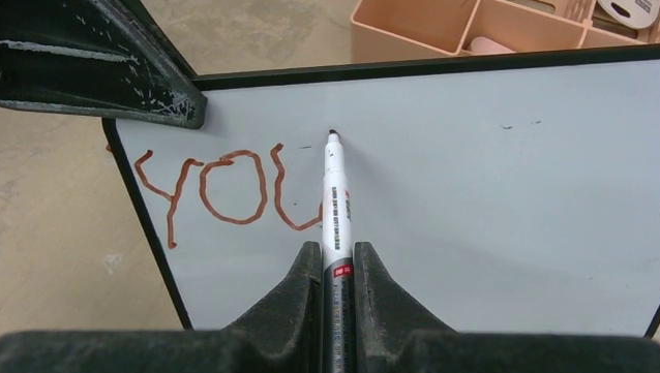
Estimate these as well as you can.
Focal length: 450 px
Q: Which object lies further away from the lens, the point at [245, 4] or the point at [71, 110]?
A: point at [245, 4]
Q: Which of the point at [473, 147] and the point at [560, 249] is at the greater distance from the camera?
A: point at [560, 249]
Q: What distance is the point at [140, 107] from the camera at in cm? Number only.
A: 18.4
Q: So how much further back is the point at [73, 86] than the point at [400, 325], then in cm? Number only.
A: 9.9
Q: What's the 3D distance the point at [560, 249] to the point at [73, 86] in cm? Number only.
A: 24.5
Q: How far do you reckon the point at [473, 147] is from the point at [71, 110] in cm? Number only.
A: 16.9
